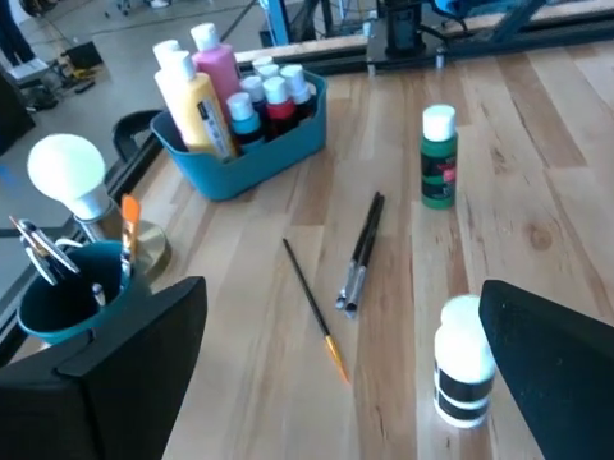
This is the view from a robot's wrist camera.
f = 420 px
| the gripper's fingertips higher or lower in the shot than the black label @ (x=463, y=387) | Higher |
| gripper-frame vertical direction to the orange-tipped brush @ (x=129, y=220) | Down |
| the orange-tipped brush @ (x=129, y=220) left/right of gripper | Left |
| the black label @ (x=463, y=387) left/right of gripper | Right |
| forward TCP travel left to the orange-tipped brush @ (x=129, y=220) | 13 cm |
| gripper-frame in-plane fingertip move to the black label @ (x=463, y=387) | 8 cm to the right, then 10 cm down |
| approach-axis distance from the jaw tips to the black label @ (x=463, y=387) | 9 cm |
